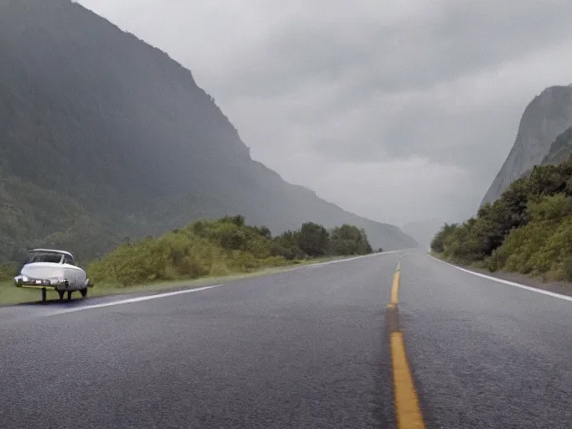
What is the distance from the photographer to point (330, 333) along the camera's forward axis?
604 cm

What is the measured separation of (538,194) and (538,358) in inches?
886

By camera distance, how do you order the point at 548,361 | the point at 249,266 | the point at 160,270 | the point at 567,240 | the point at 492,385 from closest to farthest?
the point at 492,385, the point at 548,361, the point at 567,240, the point at 160,270, the point at 249,266

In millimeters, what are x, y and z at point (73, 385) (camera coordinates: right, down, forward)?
(-1404, 1131, 3721)

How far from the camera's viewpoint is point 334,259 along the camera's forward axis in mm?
52941

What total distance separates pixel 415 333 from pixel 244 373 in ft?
8.50

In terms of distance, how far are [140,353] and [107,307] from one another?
4399 mm

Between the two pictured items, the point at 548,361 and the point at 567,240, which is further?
the point at 567,240

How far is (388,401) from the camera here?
3268mm

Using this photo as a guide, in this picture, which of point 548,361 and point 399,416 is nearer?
point 399,416

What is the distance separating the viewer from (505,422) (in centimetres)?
291

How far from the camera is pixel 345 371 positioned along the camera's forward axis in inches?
163

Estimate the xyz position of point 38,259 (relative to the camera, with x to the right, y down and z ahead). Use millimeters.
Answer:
(-5065, 917, 11519)

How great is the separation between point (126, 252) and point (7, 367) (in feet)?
56.2

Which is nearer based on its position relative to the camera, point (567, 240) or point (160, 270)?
point (567, 240)

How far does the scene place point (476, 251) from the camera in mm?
30383

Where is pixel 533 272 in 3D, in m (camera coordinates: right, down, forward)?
(7.37, 1.73, 16.77)

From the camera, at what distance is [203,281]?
18.8 metres

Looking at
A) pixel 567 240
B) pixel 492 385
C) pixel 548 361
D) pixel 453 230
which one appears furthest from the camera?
pixel 453 230

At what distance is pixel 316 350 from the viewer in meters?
5.03

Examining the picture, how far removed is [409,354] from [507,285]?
404 inches

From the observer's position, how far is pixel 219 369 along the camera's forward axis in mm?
4249

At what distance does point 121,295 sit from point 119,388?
8.84 meters
